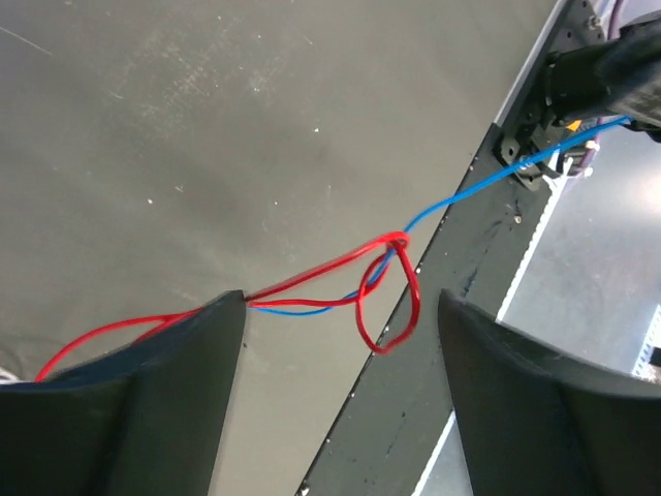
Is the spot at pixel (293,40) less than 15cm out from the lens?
No.
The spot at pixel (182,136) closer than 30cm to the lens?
Yes.
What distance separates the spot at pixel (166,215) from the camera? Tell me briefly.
21.9cm, roughly.
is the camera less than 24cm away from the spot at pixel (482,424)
Yes.
